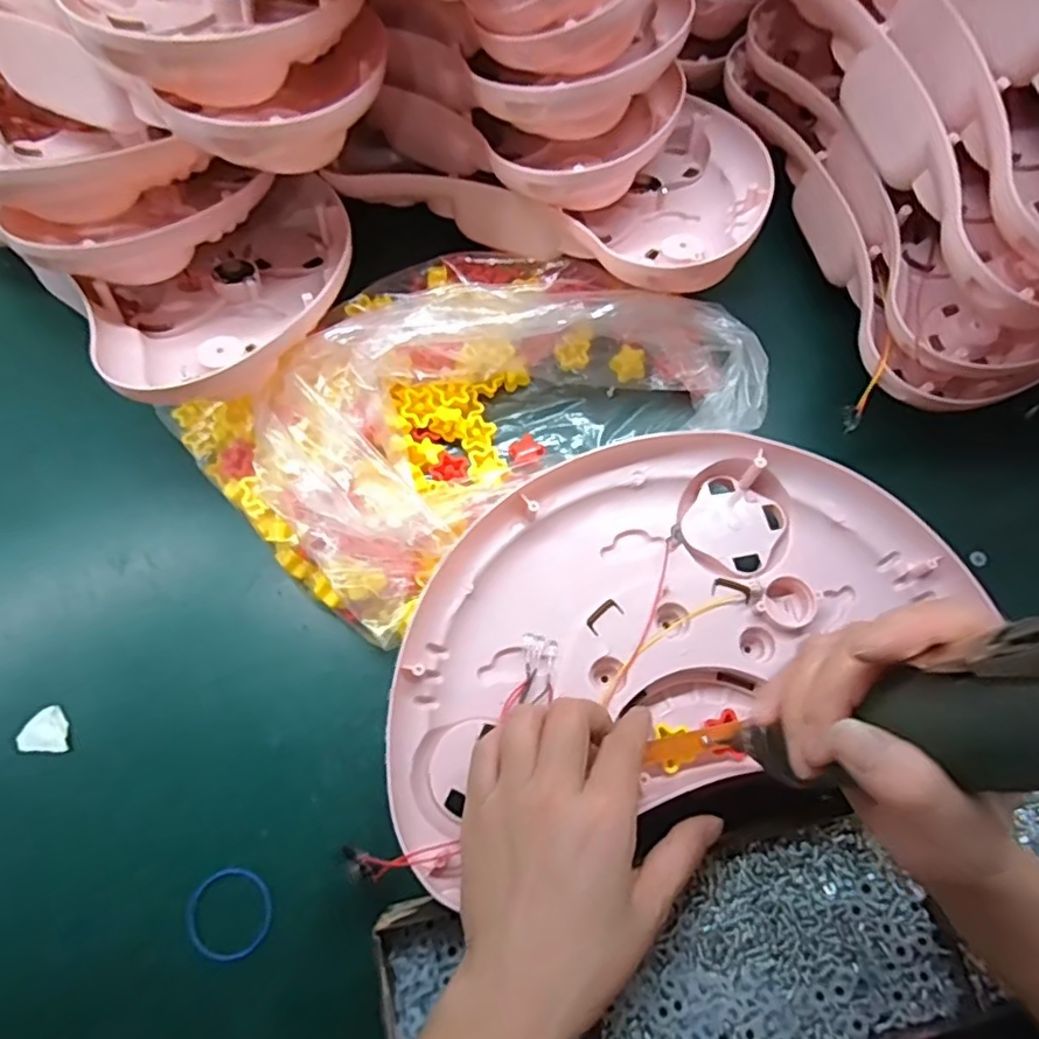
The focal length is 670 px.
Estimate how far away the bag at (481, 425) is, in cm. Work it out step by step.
Endpoints: (284, 572), (725, 309)
Actual span: about 34.2 cm
Span in the image = sqrt((725 - 284)^2 + (572 - 309)^2) = 513 px
Distance from the camera = focal length * actual span / span in the image = 670 * 34.2 / 513 = 44.7 cm
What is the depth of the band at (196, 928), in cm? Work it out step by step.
Endpoints: (228, 867), (228, 964)
Actual span: about 5.4 cm
Span in the image = 964 - 867 = 97 px
Distance from the camera = focal length * actual span / span in the image = 670 * 5.4 / 97 = 37.3 cm
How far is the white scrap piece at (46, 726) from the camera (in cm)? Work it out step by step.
Endpoints: (15, 738), (69, 738)
Actual span: about 3.2 cm
Span in the image = 69 - 15 = 54 px
Distance from the camera = focal length * actual span / span in the image = 670 * 3.2 / 54 = 39.7 cm
